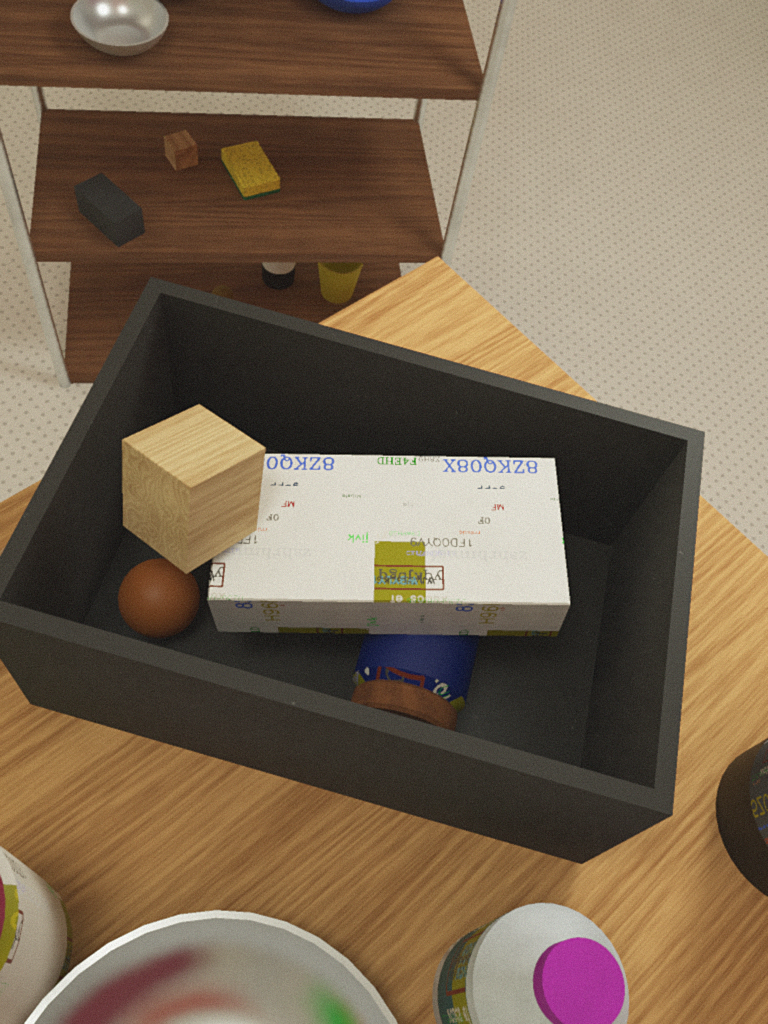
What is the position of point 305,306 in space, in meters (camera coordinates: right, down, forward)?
(-0.143, -0.375, 1.675)

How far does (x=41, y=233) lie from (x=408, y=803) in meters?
1.128

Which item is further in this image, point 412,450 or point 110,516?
point 412,450

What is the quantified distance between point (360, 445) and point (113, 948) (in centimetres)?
29.2

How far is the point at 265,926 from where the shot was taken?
16.28 inches

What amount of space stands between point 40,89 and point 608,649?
132.1 cm

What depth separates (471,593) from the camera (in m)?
0.432

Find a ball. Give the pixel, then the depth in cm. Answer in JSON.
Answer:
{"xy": [158, 598], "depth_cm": 47.4}

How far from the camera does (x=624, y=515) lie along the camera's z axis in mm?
541

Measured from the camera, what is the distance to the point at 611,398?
1.676 m

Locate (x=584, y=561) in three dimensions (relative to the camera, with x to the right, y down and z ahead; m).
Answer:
(0.123, 0.030, 0.564)

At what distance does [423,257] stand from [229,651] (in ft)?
3.297

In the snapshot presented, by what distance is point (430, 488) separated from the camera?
1.516 ft

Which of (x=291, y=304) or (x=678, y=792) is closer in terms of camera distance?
(x=678, y=792)

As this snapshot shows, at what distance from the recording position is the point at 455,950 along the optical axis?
419mm

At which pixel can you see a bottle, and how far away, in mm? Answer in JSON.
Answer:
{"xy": [532, 972], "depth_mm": 339}

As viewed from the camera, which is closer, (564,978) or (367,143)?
(564,978)

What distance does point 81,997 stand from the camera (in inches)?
15.67

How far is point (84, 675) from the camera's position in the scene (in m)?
0.414
